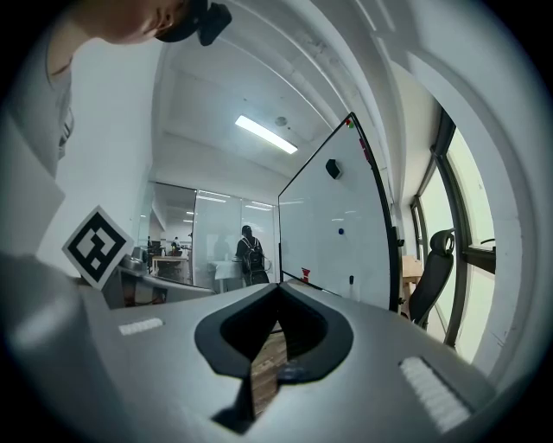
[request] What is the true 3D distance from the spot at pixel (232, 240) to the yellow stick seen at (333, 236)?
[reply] Not in the image.
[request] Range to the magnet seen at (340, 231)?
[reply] 0.62 m.
